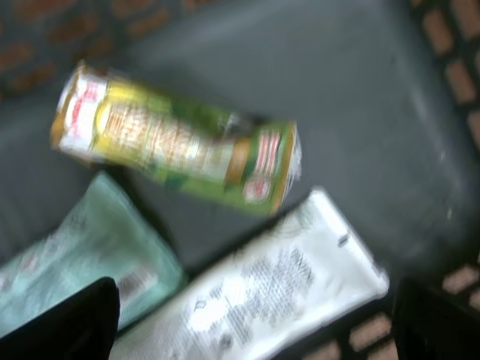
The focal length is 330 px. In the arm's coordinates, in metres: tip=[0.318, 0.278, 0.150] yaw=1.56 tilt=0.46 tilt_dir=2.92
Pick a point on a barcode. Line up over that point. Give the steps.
Barcode: pixel (134, 284)
Going straight down, the gripper lands at: (229, 228)
Gap right in the picture ≈ -0.059 m
Gap up in the picture ≈ -0.031 m
Picture right, in the arm's axes = (cos(yaw), sin(yaw)) = (cos(1.56), sin(1.56)) = (0.011, 1.000)
Picture up, in the arm's axes = (-sin(yaw), cos(yaw)) = (-1.000, 0.011)
Move = gap right * picture right + gap up * picture up = -0.059 * (0.011, 1.000) + (-0.031) * (-1.000, 0.011) = (0.030, -0.059) m
Goal = tip + move = (0.318, 0.278) + (0.030, -0.059) = (0.348, 0.219) m
Length of the move = sqrt(0.030^2 + (-0.059)^2) = 0.066 m
Lined up to begin with (within 0.02 m)? 0.066 >= 0.02, so no
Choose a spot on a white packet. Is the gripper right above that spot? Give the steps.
White packet: pixel (303, 275)
Going straight down, the gripper lands at: (229, 228)
Gap right in the picture ≈ 0.044 m
Gap up in the picture ≈ -0.025 m
Picture right, in the arm's axes = (cos(yaw), sin(yaw)) = (cos(1.56), sin(1.56)) = (0.011, 1.000)
Picture up, in the arm's axes = (-sin(yaw), cos(yaw)) = (-1.000, 0.011)
Move = gap right * picture right + gap up * picture up = 0.044 * (0.011, 1.000) + (-0.025) * (-1.000, 0.011) = (0.025, 0.044) m
Goal = tip + move = (0.318, 0.278) + (0.025, 0.044) = (0.343, 0.322) m
Length of the move = sqrt(0.025^2 + 0.044^2) = 0.051 m
Lined up (within 0.02 m)? 0.051 >= 0.02, so no
